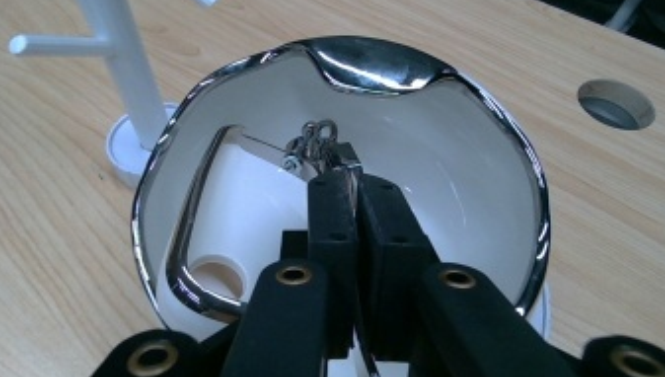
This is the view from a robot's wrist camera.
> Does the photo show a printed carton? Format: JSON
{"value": false}
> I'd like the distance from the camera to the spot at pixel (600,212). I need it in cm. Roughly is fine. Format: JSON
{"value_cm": 25}
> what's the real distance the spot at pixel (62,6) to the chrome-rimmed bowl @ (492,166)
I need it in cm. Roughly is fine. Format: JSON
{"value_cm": 37}
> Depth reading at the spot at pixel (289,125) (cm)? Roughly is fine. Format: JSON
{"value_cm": 16}
